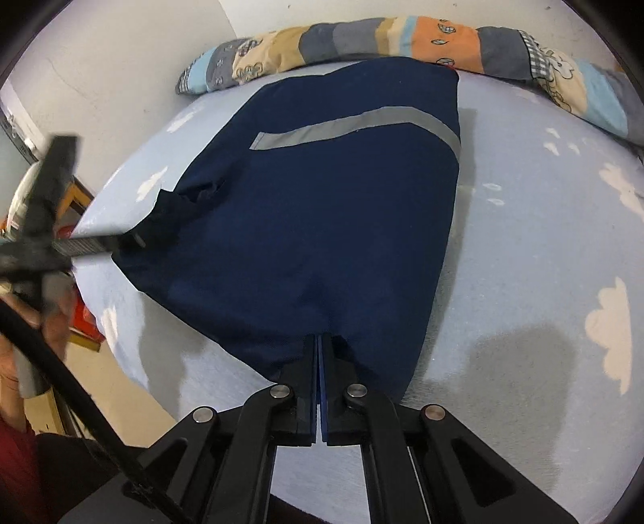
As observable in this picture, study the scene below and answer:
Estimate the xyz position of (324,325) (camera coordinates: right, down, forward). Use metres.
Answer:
(0.004, 0.026, 0.131)

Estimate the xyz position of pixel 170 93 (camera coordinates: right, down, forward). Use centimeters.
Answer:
(-62.7, -78.5, 69.2)

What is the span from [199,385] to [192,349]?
33 millimetres

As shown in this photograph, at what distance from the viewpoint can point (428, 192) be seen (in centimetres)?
14.6

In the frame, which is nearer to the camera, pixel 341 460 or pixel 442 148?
pixel 341 460

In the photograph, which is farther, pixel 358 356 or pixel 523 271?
pixel 523 271

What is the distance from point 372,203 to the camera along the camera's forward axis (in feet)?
0.49

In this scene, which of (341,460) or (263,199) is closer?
(341,460)

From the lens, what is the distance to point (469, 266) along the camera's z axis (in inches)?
6.12

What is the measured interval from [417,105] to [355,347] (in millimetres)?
195

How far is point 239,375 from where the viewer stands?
168mm

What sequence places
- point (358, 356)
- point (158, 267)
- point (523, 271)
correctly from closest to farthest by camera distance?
point (358, 356) → point (523, 271) → point (158, 267)

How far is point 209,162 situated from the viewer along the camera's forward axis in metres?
0.22

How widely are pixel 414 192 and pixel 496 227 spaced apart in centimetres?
8.8

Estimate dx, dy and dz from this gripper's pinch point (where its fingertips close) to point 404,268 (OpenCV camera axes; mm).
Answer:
(47, -42, 1)

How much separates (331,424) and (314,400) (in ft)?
0.04

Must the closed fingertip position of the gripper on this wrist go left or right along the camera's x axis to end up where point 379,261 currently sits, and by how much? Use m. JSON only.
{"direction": "right", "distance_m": 0.033}

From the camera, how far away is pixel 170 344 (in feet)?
0.65

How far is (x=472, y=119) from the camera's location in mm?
240

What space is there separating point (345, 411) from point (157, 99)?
1.18 m

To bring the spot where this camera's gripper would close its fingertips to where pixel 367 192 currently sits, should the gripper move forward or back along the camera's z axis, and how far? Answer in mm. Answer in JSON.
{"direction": "forward", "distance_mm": 24}

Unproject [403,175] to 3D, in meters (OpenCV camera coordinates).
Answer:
(0.058, -0.069, 0.150)

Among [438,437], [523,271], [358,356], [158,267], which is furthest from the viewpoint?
[158,267]

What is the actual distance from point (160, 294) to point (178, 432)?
152mm

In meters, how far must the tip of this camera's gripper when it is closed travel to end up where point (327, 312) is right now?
0.02

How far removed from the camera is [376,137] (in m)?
0.17

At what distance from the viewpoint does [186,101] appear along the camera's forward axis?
2.541 ft
